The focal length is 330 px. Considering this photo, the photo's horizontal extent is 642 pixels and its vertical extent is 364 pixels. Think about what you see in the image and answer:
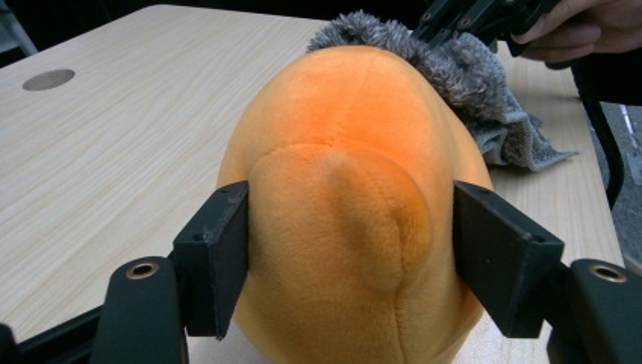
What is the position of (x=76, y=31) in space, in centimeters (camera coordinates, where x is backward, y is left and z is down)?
(-147.7, 110.5, -68.3)

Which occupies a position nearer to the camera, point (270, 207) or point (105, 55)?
point (270, 207)

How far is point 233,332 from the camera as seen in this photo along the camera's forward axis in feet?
0.50

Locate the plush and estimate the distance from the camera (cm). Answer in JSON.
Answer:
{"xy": [341, 152], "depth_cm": 7.8}

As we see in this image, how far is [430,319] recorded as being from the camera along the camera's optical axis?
81 mm

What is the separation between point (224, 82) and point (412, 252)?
0.993 feet

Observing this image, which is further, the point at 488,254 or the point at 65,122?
the point at 65,122

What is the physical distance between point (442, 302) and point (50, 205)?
252 millimetres

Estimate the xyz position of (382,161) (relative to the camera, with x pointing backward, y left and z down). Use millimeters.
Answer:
(-77, -15, -5)

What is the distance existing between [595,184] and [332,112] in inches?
8.69

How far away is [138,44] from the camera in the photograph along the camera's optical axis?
0.41m

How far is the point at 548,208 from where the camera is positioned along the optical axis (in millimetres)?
200

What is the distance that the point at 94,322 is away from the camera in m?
0.06

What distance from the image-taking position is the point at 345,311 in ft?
0.26

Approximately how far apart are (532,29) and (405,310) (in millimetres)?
177

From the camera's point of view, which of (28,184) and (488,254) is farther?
(28,184)

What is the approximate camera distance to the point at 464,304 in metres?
0.09

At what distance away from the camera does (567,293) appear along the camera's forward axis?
64mm

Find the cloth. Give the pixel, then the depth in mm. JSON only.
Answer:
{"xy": [470, 84], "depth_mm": 164}
